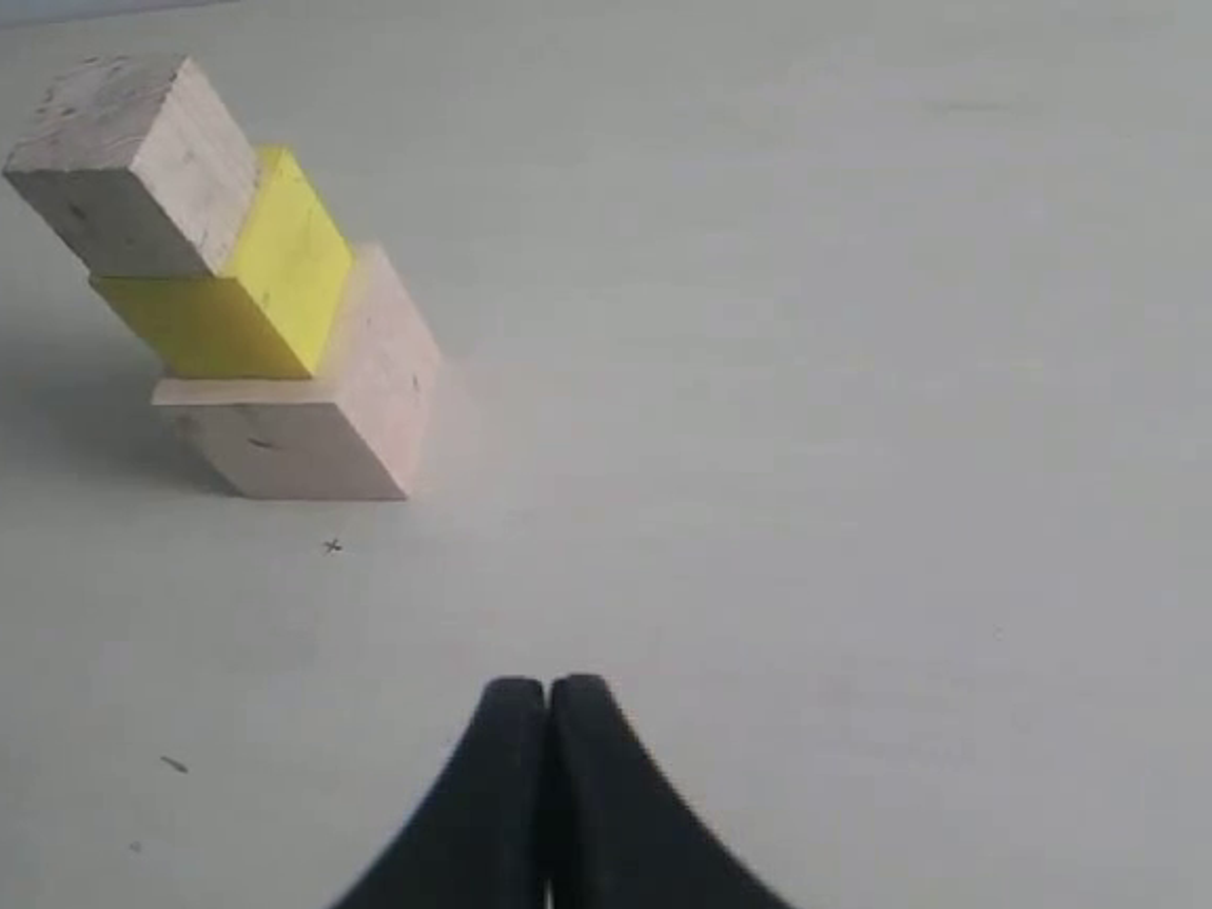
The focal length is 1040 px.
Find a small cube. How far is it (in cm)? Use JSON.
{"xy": [338, 433], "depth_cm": 40.5}
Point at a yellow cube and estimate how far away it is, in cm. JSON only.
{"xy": [253, 321], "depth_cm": 36.2}
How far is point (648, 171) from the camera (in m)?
0.514
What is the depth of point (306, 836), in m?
0.387
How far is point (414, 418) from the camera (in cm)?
45.4
